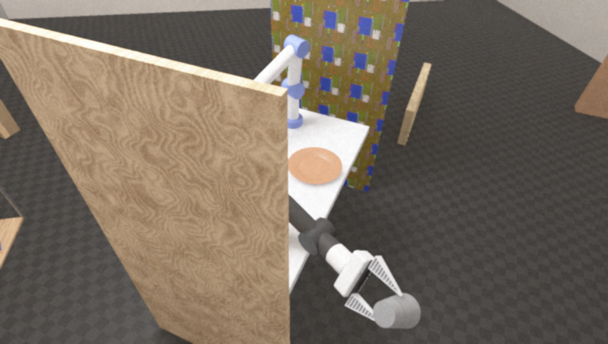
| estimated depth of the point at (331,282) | 1.6 meters. |
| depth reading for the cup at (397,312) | 0.7 meters. |
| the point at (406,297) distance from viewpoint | 0.8 meters. |
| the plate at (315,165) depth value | 1.2 meters. |
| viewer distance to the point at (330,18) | 1.5 meters. |
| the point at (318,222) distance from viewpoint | 0.9 meters. |
